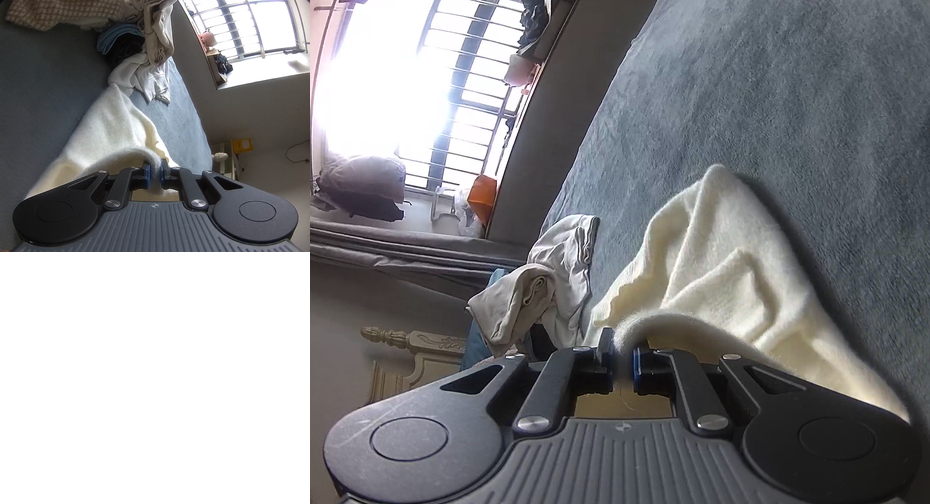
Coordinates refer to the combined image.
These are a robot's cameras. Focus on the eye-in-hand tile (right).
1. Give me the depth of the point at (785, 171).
25.2 cm.
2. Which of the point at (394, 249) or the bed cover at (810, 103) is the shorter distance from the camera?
The bed cover at (810, 103).
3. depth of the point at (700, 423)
5.6 cm.
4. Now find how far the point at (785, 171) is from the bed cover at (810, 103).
7.9 cm.
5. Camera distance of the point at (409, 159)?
190.8 cm.
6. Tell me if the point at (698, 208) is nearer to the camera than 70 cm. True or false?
True.
